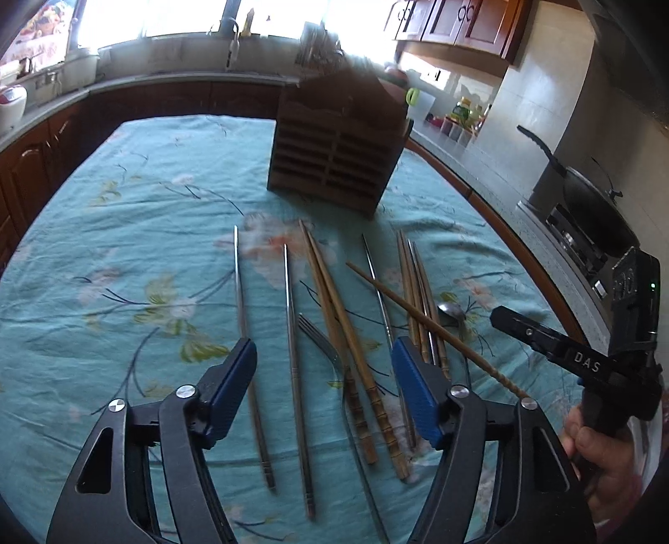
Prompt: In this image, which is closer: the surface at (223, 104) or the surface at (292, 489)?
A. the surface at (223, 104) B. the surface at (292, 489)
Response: B

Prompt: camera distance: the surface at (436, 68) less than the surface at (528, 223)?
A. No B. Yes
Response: A

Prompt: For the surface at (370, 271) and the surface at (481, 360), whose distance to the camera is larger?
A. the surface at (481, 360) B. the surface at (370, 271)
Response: B

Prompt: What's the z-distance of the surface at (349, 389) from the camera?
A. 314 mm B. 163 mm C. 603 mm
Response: B

